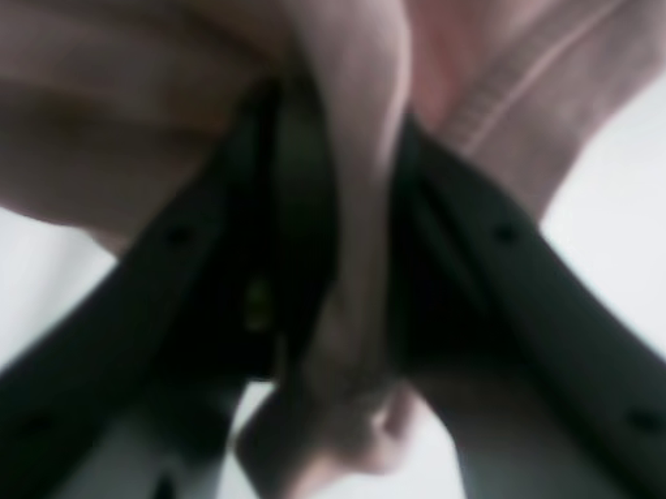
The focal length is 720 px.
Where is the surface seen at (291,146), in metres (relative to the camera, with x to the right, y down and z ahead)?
(-0.006, -0.014, 0.097)

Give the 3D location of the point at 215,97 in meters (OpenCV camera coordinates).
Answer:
(-0.021, -0.027, 0.125)

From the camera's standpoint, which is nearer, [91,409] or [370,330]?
[91,409]

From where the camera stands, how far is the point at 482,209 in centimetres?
8.9

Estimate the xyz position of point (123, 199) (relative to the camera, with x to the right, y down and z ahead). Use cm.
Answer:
(-3.9, -1.0, 13.5)

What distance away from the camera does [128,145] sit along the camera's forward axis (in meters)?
0.131

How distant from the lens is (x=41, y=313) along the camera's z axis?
7.22 inches

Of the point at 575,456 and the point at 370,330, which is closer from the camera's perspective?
the point at 575,456

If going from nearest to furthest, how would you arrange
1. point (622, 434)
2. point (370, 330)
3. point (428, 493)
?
point (622, 434), point (370, 330), point (428, 493)

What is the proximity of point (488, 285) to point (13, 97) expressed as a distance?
0.317 feet

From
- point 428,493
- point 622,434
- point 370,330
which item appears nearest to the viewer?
point 622,434

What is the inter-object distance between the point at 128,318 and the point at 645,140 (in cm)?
16.2

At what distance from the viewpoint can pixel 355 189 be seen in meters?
0.096

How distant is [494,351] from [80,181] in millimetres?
91

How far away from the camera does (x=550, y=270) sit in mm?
78

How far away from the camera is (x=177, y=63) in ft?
0.406

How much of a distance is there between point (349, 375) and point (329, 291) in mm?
12

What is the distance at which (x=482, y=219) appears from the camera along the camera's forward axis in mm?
86

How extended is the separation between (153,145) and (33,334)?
0.080 metres

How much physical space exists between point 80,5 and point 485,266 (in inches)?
3.42

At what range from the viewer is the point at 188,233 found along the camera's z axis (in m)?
0.086

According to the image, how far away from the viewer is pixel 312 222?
0.317ft

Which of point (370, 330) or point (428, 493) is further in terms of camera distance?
point (428, 493)
